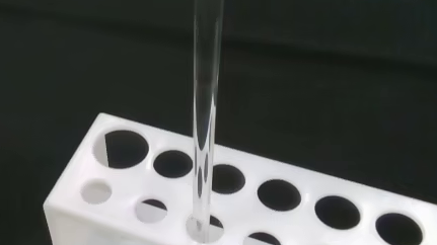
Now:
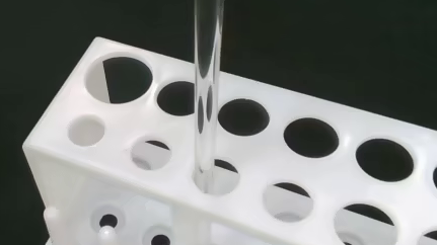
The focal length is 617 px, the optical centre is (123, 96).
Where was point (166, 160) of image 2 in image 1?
[164, 215]
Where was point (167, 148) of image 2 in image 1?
[163, 205]
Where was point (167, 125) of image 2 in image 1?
[163, 185]
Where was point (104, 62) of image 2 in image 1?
[107, 134]
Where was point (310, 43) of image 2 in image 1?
[275, 113]
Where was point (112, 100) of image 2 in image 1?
[107, 164]
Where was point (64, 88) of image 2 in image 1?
[76, 156]
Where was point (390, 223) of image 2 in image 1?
out of view
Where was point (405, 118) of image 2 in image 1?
[356, 178]
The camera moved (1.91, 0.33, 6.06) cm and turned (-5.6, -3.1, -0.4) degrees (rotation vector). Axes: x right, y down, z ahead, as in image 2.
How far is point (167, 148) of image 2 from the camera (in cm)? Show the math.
Same point in image 1: (163, 205)
Lens distortion: small
Without the rotation = (163, 205) rotated by (5.6, 3.1, 0.4) degrees = (195, 144)
Shift in x = 195 - 167 = 28 px
Pixels from centre = 195 - 123 = 72 px
Depth = (focal length · move right - pixels from centre · move ahead) / shift = (617 · 1.91 - 72 · 6.06) / 28 = (1178.47 - 436.32) / 28 = 742.15 / 28 = 26.5 cm
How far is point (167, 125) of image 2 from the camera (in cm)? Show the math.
Same point in image 1: (163, 185)
Lens distortion: small
Without the rotation = (163, 185) rotated by (5.6, 3.1, 0.4) degrees = (196, 125)
Shift in x = 196 - 167 = 29 px
Pixels from centre = 196 - 123 = 73 px
Depth = (focal length · move right - pixels from centre · move ahead) / shift = (617 · 1.91 - 73 · 6.06) / 29 = (1178.47 - 442.38) / 29 = 736.09 / 29 = 25.4 cm
